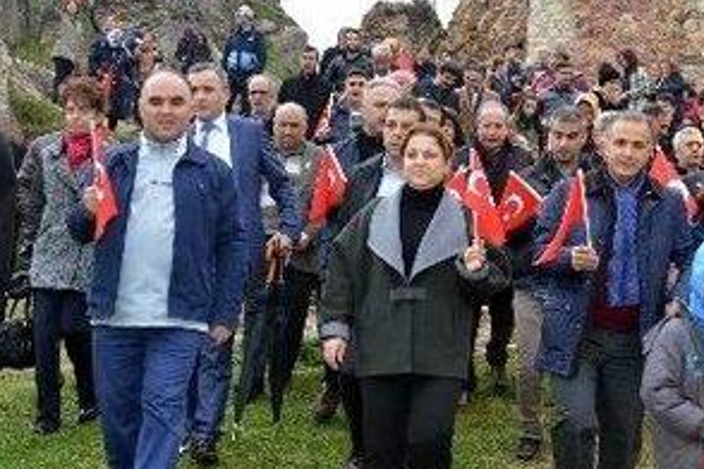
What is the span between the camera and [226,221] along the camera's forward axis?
604 centimetres

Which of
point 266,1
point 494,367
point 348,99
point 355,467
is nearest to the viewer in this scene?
point 355,467

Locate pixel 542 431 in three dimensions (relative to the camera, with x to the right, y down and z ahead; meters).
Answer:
(1.11, 1.15, 7.92)

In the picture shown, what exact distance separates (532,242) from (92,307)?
1.96m

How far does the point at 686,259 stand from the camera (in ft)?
20.0

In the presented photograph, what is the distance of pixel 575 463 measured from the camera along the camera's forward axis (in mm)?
5863

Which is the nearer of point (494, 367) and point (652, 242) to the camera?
point (652, 242)

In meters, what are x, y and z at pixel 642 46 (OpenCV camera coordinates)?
(5.59, -3.60, 26.49)

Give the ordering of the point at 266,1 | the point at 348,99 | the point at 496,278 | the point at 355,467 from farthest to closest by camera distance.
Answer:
the point at 266,1, the point at 348,99, the point at 355,467, the point at 496,278

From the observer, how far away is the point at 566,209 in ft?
19.6

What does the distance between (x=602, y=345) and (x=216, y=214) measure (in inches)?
69.8

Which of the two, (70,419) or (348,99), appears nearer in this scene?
(70,419)

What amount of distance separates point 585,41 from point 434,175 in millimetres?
21651

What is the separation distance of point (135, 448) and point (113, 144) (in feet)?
4.69

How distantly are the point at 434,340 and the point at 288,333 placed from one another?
2.42 meters

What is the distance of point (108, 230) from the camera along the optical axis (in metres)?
5.90

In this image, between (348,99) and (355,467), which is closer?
(355,467)

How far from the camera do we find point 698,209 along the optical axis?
612 cm

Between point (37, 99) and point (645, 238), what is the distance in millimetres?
15704

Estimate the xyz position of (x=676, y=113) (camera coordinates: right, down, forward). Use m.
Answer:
(3.51, -1.31, 14.87)

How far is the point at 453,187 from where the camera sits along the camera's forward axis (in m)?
6.13

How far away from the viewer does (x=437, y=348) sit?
18.3 ft

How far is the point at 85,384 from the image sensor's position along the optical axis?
25.6 ft
